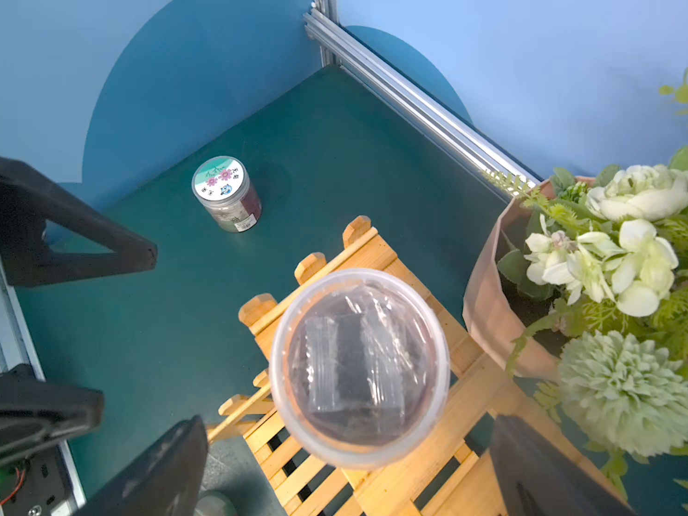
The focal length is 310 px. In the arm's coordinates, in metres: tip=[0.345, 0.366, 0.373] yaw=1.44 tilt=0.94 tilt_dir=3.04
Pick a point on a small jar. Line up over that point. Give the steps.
Small jar: at (226, 193)
Where the gripper would land: (358, 434)
Error right in the picture ≈ -0.192 m
Error up in the picture ≈ 0.299 m
Picture right, in the arm's axes = (cos(yaw), sin(yaw)) = (cos(1.44), sin(1.44)) = (0.130, 0.991)
Picture up, in the arm's axes = (-sin(yaw), cos(yaw)) = (-0.991, 0.130)
Move = error right × picture right + error up × picture up = -0.192 × (0.130, 0.991) + 0.299 × (-0.991, 0.130) = (-0.321, -0.151) m
New position = tip + move = (0.345, 0.366) + (-0.321, -0.151) = (0.024, 0.215) m
Distance to move = √((-0.321)² + (-0.151)²) = 0.355 m
Already lined up (within 0.02 m)? 0.355 ≥ 0.02, so no
